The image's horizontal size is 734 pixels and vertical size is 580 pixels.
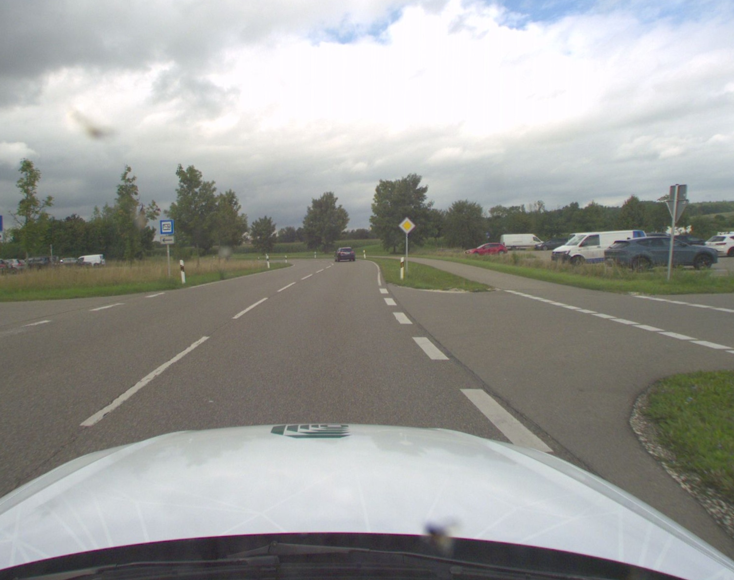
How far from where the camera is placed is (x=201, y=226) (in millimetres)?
31628

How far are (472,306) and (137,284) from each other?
46.7 ft

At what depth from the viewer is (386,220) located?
65882mm

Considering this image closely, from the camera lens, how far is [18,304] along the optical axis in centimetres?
1260

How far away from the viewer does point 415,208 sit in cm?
6552

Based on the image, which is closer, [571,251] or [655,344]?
[655,344]

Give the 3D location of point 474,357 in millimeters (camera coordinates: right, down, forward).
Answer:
(1400, 868, 6796)

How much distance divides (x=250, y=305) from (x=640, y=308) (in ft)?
29.1

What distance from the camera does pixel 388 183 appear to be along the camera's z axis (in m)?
69.1

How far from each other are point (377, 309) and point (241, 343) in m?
4.75

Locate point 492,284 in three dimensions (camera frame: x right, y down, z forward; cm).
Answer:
(443, -25, 1821)

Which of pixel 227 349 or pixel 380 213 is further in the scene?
pixel 380 213

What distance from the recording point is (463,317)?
10.4 m

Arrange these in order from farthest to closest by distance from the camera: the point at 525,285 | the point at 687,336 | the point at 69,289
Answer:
the point at 525,285 → the point at 69,289 → the point at 687,336

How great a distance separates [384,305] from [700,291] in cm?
925

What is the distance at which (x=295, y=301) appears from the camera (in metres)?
12.8

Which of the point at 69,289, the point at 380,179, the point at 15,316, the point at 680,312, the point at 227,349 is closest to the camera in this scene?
the point at 227,349

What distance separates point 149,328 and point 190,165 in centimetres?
2600

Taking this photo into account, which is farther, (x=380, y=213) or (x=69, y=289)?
(x=380, y=213)

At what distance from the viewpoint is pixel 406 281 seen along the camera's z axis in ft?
64.3

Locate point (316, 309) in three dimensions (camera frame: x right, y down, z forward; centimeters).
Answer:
(-126, 43, 1124)

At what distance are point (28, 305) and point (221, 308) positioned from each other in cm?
603

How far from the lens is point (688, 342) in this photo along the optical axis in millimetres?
7920
